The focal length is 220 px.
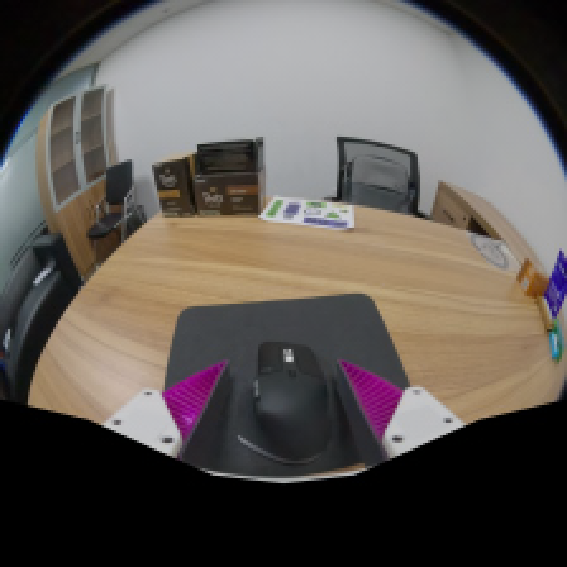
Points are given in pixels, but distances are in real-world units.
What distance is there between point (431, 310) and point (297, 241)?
256mm

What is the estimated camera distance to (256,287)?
0.307 metres

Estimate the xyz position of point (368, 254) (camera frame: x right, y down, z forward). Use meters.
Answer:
(0.149, -0.050, 0.370)

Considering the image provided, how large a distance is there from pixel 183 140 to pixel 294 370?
2011 mm

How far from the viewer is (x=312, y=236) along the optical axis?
0.409 metres

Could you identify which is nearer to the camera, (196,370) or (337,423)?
(337,423)

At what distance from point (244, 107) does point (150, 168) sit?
3.591ft

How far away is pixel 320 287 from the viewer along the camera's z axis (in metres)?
0.308

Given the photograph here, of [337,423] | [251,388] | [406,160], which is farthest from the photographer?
[406,160]

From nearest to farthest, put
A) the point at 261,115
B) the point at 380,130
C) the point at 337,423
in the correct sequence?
the point at 337,423
the point at 380,130
the point at 261,115

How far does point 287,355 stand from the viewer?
18.7 centimetres

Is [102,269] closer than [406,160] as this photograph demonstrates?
Yes

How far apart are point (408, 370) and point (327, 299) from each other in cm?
13.9

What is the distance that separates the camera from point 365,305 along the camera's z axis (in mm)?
280

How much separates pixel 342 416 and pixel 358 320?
123 millimetres

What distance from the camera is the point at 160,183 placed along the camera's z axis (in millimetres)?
422

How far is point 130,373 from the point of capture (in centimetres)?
19.6

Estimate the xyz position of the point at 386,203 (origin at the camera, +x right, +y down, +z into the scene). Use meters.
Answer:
(0.421, -0.325, 0.804)

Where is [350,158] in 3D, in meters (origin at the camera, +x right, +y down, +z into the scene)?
(0.304, -0.568, 0.865)

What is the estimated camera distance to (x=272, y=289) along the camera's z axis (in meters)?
0.303

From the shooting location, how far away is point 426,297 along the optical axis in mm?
291

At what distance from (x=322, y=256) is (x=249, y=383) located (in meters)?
0.235

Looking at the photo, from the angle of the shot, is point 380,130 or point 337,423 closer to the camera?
point 337,423
